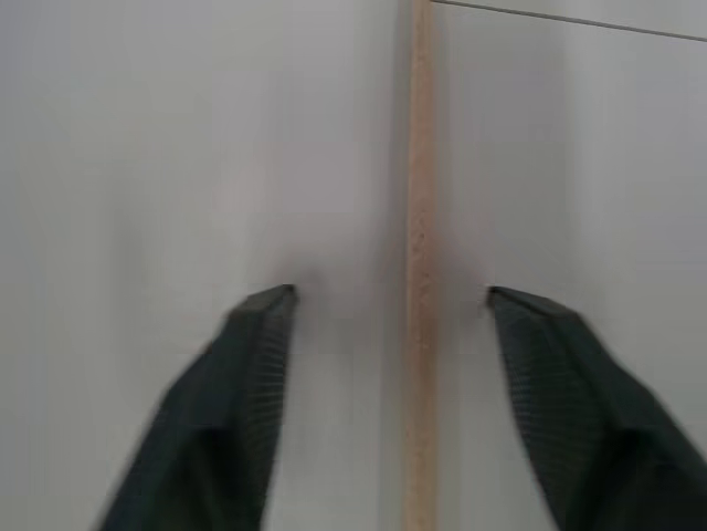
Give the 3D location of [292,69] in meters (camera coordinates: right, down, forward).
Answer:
(-0.014, -0.049, 0.106)

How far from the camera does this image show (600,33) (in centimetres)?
11.2

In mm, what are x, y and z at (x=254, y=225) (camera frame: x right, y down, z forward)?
(-23, -11, 103)

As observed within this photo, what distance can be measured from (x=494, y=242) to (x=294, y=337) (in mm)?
51

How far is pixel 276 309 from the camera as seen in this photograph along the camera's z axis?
83mm

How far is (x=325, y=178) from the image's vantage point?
0.341 ft

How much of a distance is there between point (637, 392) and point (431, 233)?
0.174ft

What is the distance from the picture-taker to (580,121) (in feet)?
0.365

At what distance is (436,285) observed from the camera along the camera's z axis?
0.100 metres

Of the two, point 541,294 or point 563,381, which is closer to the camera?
point 563,381

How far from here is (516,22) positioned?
11.2 cm

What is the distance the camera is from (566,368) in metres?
0.068

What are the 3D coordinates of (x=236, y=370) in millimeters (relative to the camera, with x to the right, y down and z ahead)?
(-17, 15, 65)

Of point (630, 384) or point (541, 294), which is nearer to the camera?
point (630, 384)

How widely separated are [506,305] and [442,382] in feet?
0.075

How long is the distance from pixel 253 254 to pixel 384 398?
44 millimetres

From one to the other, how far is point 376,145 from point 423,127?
12 millimetres

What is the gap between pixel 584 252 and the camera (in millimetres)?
106

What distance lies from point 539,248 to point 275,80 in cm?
7.5

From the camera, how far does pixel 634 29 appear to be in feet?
0.377

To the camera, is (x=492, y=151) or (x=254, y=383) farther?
(x=492, y=151)
